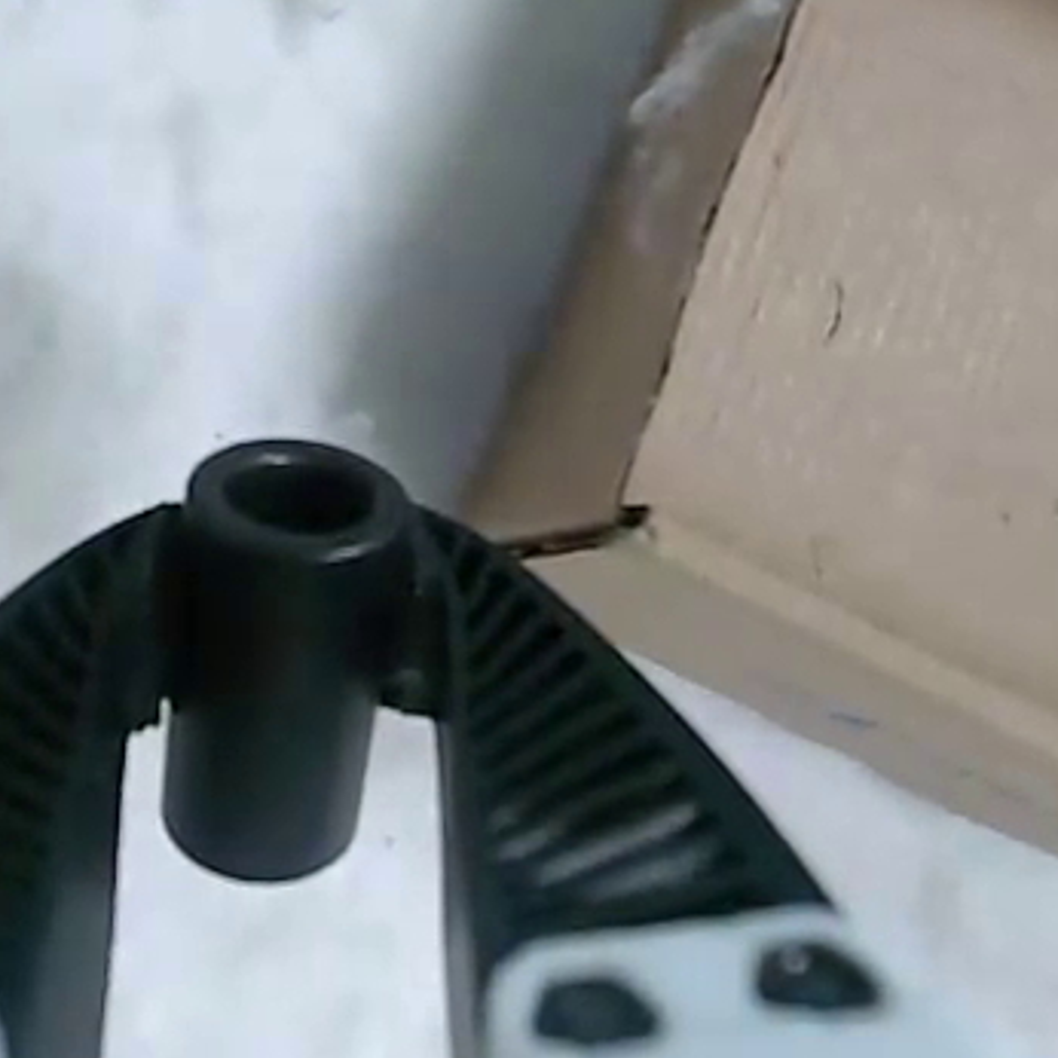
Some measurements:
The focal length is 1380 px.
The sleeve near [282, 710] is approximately 19 mm in width.
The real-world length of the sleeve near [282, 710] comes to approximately 41 mm.
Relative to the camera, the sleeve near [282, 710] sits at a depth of 119 mm.
